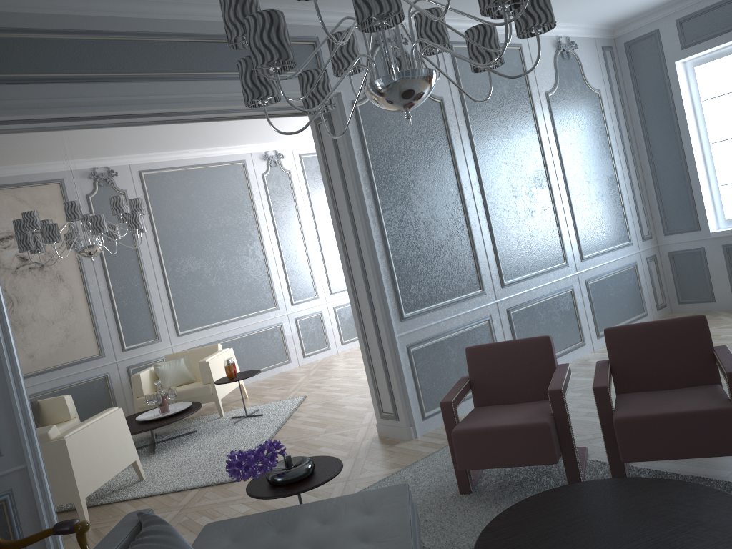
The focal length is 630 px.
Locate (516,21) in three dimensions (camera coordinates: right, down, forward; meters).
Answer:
(0.45, -0.73, 1.91)

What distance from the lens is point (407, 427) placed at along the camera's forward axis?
13.2ft

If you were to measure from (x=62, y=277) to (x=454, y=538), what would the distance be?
5.06 meters

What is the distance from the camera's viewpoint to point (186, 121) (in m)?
3.60

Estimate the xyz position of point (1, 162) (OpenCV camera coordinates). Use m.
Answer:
(-3.36, -0.93, 5.85)

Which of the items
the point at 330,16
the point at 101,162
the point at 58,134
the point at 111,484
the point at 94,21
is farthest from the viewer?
the point at 101,162

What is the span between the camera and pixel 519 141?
4.98m

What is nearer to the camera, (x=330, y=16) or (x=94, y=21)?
(x=94, y=21)

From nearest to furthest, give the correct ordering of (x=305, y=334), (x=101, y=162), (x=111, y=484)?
(x=111, y=484) → (x=101, y=162) → (x=305, y=334)

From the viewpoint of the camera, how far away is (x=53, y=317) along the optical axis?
20.3 feet

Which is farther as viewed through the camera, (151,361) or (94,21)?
(151,361)

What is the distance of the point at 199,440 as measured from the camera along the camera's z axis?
516cm

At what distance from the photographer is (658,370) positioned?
9.61 ft

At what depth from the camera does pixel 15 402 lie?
8.95ft

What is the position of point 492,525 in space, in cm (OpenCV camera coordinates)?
(43, 90, 217)

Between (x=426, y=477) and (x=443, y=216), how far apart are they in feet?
5.95

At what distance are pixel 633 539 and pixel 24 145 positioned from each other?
547cm

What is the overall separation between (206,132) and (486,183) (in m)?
3.17

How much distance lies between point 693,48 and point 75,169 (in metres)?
5.93

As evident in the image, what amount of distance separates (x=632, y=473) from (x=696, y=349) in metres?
0.63

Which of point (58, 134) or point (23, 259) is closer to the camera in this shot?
point (58, 134)

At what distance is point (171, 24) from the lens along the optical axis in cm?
335

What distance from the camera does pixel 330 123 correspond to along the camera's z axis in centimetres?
401
